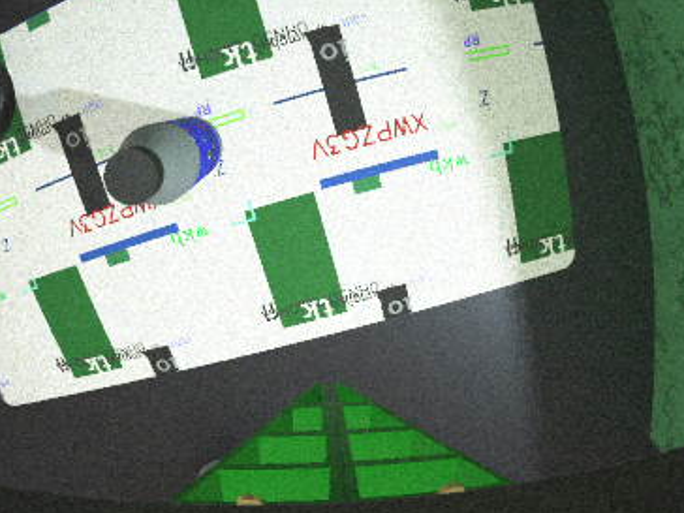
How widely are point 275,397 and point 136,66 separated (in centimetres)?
32.1

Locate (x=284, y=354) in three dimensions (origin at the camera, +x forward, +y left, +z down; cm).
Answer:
(43.5, 5.2, 8.9)

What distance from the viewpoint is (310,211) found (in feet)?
1.297

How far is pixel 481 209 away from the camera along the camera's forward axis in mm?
406

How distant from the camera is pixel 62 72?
33.9 cm

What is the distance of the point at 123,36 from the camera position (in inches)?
13.26

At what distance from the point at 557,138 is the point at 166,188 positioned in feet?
1.052

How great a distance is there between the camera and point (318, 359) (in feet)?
1.442

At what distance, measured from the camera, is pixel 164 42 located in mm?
342

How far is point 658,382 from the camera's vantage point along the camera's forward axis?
26.99 inches

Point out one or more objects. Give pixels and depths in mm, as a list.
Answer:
- bottle [166,160]: 250 mm

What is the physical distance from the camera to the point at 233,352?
1.413ft

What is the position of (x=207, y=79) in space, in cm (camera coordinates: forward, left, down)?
(35.5, 10.3, -13.9)
